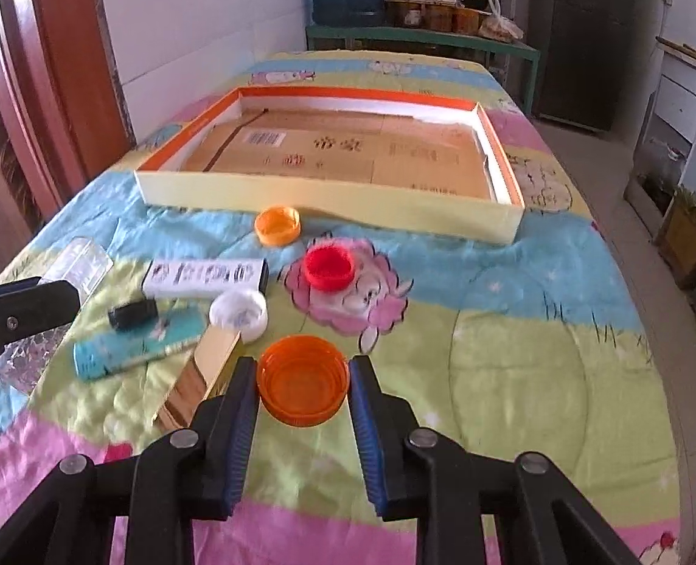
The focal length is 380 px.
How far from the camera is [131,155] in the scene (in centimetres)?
35.5

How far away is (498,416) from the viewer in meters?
0.16

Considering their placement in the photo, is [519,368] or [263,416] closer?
[263,416]

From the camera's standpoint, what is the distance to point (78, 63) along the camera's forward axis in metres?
0.26

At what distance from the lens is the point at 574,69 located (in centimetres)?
163.9

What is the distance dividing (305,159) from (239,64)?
0.48 meters

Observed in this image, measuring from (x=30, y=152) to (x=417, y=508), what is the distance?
49.4 centimetres

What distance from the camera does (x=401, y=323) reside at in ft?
0.66

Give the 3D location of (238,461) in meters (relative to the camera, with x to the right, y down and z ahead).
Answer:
(-0.023, 0.040, 0.074)

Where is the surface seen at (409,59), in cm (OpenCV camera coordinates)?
(14.1, -46.5, 68.1)

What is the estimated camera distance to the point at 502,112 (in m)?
0.46

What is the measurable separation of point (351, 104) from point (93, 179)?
315 millimetres

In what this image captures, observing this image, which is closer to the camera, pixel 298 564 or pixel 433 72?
pixel 298 564

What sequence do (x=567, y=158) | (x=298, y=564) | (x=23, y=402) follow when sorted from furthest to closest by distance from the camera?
1. (x=567, y=158)
2. (x=23, y=402)
3. (x=298, y=564)

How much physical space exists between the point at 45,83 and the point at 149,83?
160 mm

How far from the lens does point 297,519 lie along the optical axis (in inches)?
5.04

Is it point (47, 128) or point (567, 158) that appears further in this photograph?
point (567, 158)

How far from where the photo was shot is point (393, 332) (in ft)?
0.65

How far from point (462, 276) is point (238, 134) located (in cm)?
26.7

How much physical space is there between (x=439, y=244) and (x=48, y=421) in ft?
0.86

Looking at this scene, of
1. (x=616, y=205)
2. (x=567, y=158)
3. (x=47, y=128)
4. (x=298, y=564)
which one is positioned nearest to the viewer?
(x=298, y=564)

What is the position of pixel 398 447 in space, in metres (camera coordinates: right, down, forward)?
(0.012, 0.036, 0.076)

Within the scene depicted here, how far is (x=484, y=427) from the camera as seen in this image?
0.521 ft
